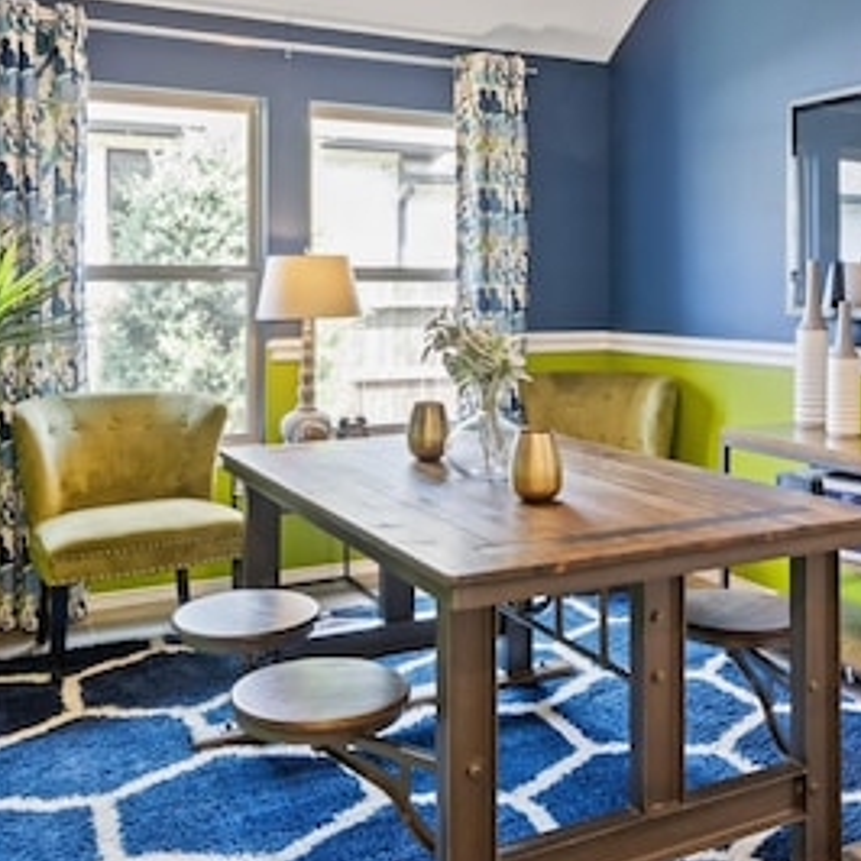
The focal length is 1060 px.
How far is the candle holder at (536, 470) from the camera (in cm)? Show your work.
Opposite edges: (536, 429), (536, 504)
Physical span ≈ 16.6 cm
Span in the image = 504 - 429 = 75 px
Depth = focal length * physical span / span in the image = 1060 * 16.6 / 75 = 234.6 cm
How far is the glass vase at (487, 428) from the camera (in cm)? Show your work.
Opposite edges: (503, 385), (503, 483)
Physical span ≈ 25.0 cm
Span in the image = 483 - 385 = 98 px
Depth = focal length * physical span / span in the image = 1060 * 25.0 / 98 = 270.4 cm
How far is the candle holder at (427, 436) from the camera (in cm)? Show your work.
Opposite edges: (427, 399), (427, 465)
Physical span ≈ 17.6 cm
Span in the image = 465 - 399 = 66 px
Depth = focal length * physical span / span in the image = 1060 * 17.6 / 66 = 282.7 cm
